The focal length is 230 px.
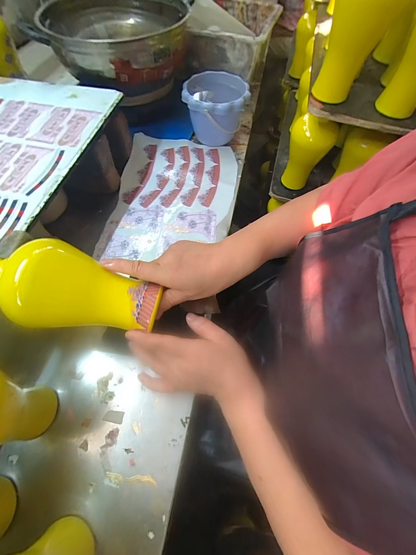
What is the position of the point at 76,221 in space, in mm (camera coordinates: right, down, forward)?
(-279, -118, 486)

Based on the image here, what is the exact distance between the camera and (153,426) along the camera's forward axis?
0.33 metres

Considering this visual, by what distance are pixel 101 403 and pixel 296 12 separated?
2493mm

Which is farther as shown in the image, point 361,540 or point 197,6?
point 197,6

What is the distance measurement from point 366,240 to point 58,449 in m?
0.46

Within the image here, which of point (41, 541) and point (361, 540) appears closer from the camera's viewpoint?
point (361, 540)

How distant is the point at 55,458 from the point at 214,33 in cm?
99.2

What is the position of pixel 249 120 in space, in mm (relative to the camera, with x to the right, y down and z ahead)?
(122, -467, 682)

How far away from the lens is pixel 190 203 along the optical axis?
0.53 m

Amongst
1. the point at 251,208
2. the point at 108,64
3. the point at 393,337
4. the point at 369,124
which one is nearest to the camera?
the point at 393,337

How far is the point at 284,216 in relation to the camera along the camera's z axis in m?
0.34

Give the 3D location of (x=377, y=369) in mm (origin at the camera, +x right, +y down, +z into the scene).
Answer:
(122, 66, 166)

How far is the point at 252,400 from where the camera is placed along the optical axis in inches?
10.71

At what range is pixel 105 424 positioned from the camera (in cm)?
33.0

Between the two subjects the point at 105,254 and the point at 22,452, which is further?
the point at 105,254

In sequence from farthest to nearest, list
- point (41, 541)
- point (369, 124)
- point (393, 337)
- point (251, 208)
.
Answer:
point (251, 208) > point (369, 124) > point (41, 541) > point (393, 337)

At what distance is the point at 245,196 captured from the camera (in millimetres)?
1149

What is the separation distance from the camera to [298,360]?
0.746 feet

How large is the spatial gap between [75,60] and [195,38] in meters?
0.36

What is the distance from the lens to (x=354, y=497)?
17.8cm

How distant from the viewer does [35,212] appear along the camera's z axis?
0.34 m

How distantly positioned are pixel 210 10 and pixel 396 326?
95.7 cm

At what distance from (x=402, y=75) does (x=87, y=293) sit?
1.957ft
